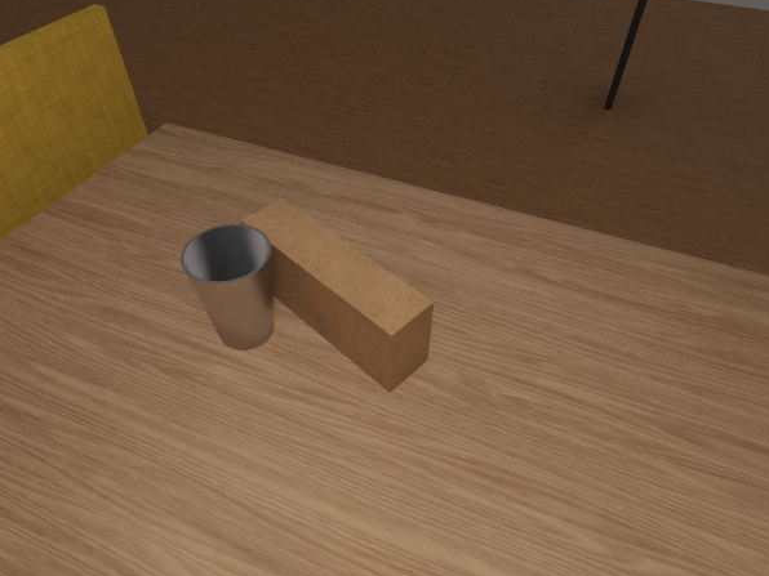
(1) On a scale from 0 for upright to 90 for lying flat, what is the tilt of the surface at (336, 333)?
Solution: 0 degrees.
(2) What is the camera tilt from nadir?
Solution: 44 degrees.
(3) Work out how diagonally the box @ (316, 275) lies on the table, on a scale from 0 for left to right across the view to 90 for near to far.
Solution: 45 degrees.
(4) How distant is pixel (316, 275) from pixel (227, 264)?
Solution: 4.2 inches.
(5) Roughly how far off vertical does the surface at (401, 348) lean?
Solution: 0 degrees.
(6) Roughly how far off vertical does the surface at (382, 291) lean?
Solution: 90 degrees.
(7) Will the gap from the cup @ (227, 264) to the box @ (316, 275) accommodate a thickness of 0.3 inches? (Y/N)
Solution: Y.
